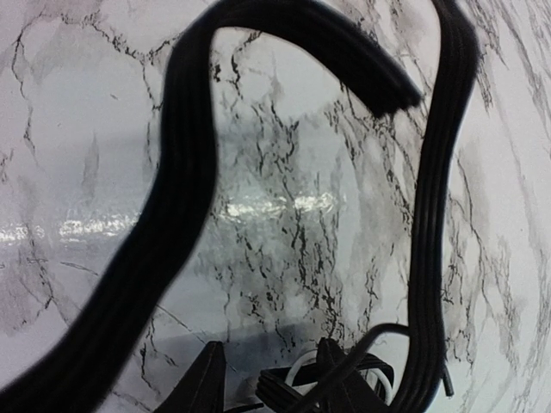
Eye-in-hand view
How far away does point x=100, y=240 sit from the point where this was shot?
8.6 centimeters

how much further is point x=455, y=17 than point x=150, y=47 from the cam
4.1 centimeters

How far back from the lens is point x=181, y=198?
9.3 centimeters

distance camera point x=195, y=235
9.4 centimeters

Give me the range from the camera to point x=204, y=201.
9.5 centimeters

Let me know the depth of point x=379, y=275.
11.1 centimeters

